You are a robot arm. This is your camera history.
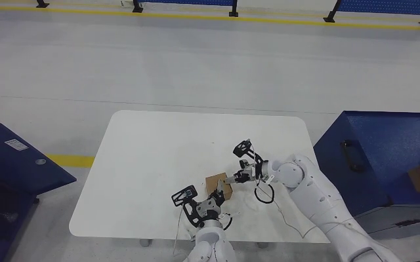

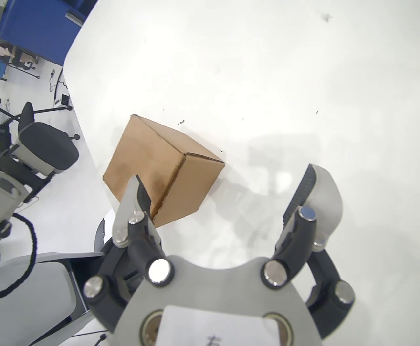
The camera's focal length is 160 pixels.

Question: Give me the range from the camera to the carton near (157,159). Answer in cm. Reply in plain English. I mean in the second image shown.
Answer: The scene depth at the carton near (157,159) is 12.5 centimeters.

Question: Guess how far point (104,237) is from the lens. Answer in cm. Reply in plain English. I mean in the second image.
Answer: Point (104,237) sits 81.3 centimeters from the camera.

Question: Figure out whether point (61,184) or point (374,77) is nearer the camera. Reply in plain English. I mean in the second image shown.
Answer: From the camera's viewpoint, the closer of point (374,77) and point (61,184) is point (374,77).

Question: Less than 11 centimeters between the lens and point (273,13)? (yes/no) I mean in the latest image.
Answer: No

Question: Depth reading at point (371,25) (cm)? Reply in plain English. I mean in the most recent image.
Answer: Looking through the camera, point (371,25) is about 14.2 centimeters away.

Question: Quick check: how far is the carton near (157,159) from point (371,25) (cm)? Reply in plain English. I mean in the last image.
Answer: distance from the carton near (157,159) to point (371,25) is roughly 24.0 centimeters

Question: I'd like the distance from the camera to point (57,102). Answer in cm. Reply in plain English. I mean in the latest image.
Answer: The camera is separated from point (57,102) by 210.7 centimeters.

